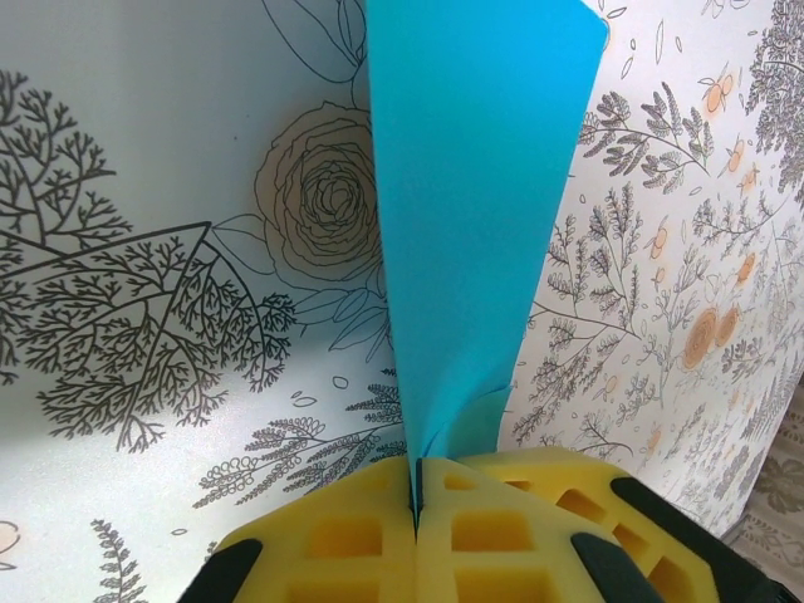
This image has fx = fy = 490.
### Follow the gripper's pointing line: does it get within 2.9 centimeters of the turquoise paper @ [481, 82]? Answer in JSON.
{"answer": false}

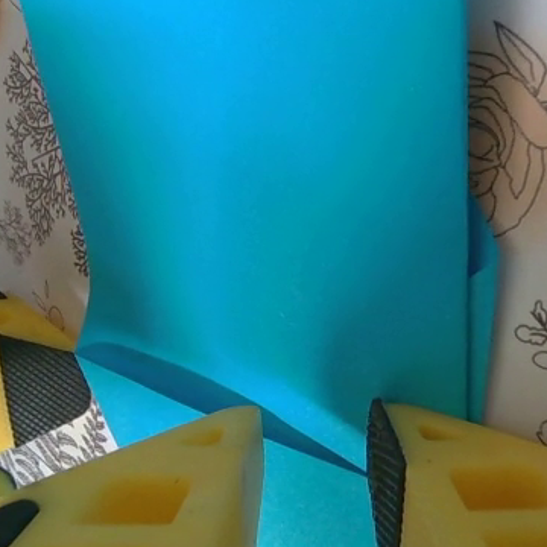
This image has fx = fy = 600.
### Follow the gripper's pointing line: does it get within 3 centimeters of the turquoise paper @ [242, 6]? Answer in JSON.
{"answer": false}

